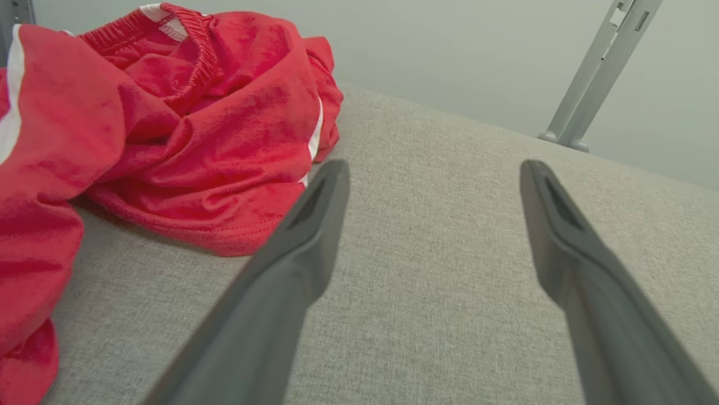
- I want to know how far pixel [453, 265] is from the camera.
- 271 mm
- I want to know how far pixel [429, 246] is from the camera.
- 279 mm
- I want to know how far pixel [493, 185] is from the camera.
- 347 mm
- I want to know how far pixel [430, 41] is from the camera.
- 699 mm
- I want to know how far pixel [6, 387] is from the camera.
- 175 mm
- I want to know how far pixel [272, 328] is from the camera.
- 72 mm
